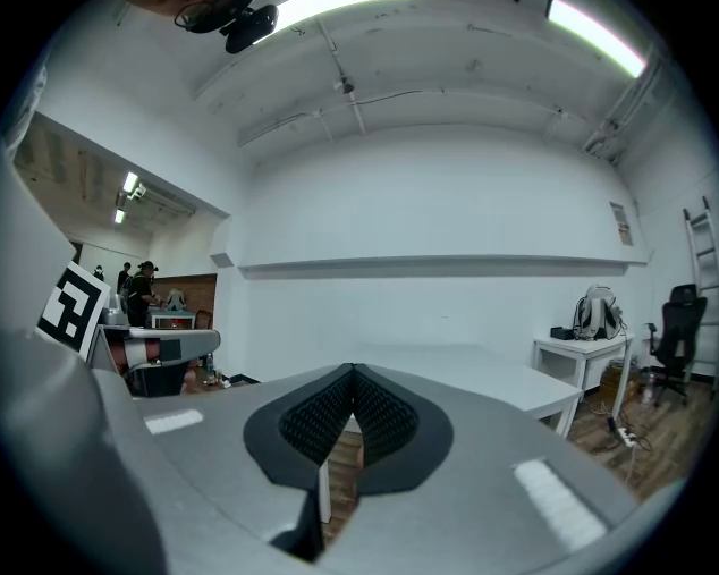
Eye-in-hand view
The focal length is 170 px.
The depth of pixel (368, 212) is 1.40m.
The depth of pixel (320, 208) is 1.53m.
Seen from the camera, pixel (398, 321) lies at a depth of 1.35m.
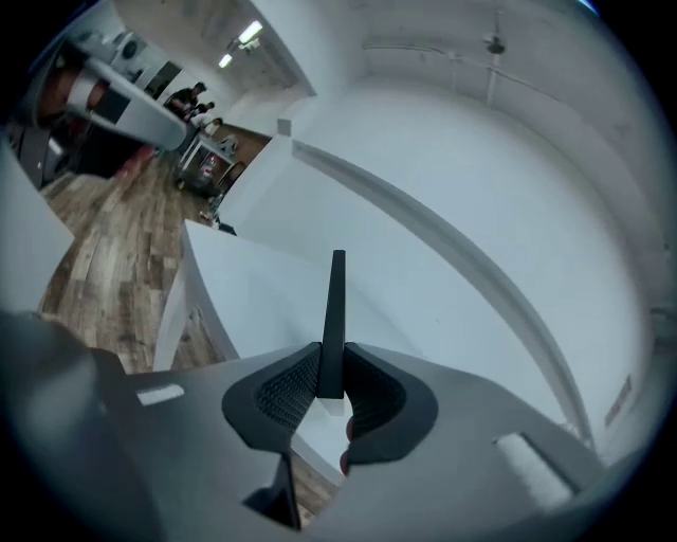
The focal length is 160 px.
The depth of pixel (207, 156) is 2.02m.
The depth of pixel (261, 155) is 1.68m.
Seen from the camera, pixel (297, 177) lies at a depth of 1.53m.
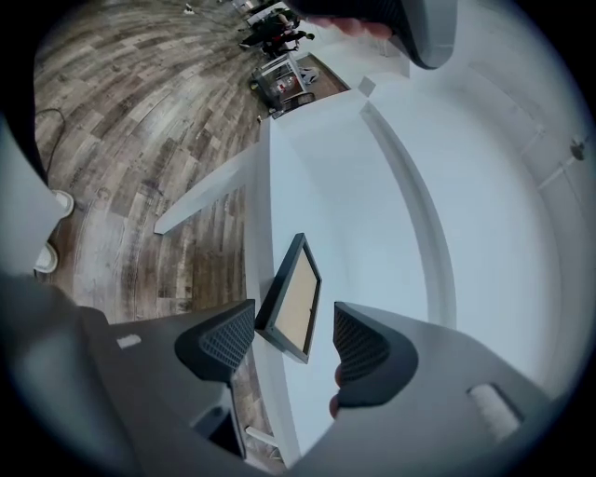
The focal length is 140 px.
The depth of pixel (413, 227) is 0.86m.
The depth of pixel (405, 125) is 0.93m.
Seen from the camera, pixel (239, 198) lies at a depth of 1.22m.
